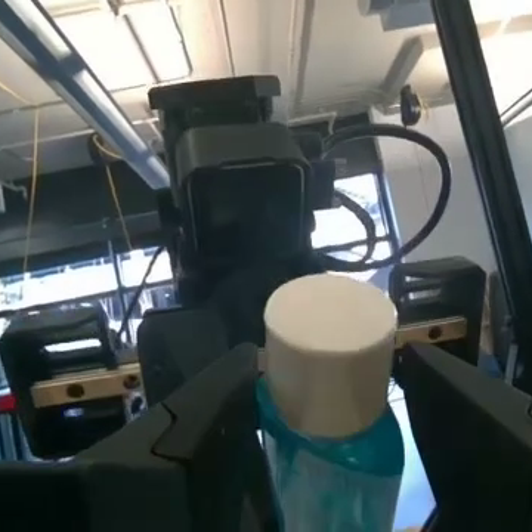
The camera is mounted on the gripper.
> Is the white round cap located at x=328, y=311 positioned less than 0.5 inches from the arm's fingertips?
no
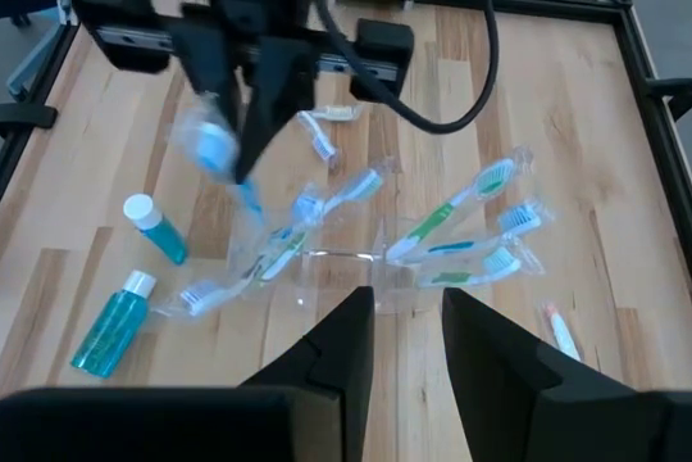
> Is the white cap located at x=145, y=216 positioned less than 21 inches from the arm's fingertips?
yes
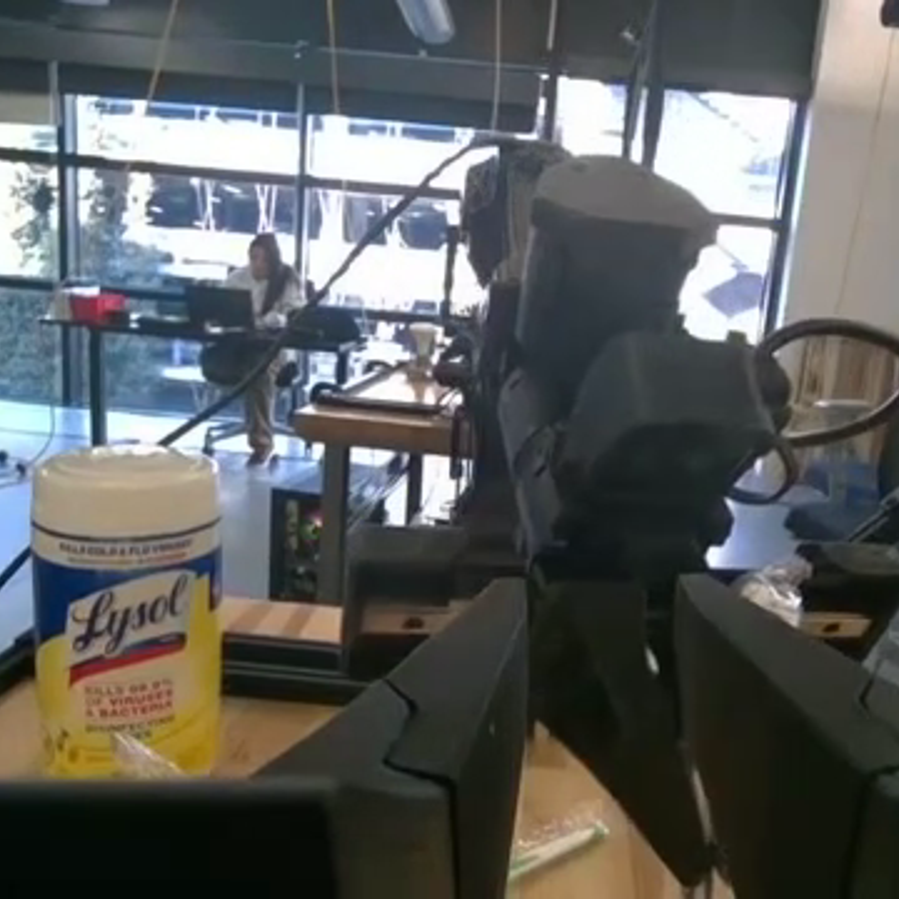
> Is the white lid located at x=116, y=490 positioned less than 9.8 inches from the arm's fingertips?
no
